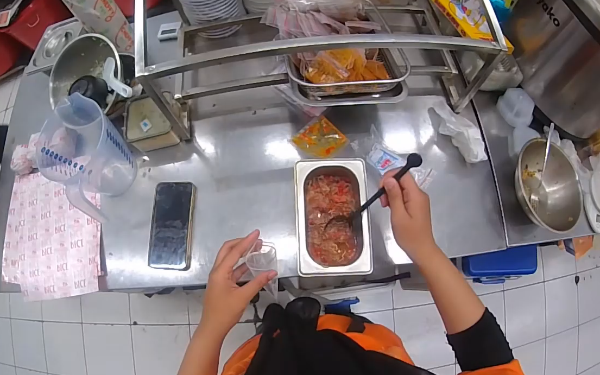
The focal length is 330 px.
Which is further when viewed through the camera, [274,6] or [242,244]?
[274,6]

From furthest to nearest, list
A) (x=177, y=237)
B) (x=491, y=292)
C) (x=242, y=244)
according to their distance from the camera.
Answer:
(x=491, y=292) → (x=177, y=237) → (x=242, y=244)

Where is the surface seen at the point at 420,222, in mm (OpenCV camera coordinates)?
(156, 41, 411)

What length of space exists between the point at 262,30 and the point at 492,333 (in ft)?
2.717

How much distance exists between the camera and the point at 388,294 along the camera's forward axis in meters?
1.352

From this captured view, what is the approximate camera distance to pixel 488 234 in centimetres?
58.5

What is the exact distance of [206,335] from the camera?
0.397 meters

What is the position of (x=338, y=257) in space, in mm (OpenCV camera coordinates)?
(61, 106, 507)

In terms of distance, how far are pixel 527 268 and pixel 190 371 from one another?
104.3 cm

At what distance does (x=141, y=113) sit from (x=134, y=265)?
0.298 metres

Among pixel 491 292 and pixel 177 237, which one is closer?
pixel 177 237

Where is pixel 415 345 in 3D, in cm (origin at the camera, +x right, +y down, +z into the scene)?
(55.2, 70.0, 134.3)

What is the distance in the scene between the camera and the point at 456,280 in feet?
1.311

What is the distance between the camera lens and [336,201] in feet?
1.760

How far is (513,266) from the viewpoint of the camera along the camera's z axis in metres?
0.890

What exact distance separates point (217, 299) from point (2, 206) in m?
0.679

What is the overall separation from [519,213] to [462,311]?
334 mm

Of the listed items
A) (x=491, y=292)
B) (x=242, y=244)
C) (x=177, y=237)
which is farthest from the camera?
(x=491, y=292)

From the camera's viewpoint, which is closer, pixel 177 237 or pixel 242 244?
pixel 242 244

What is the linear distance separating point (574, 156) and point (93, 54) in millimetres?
1108

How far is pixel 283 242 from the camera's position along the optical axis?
0.601 metres

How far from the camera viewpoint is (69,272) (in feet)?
1.791

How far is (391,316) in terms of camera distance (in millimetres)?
1340
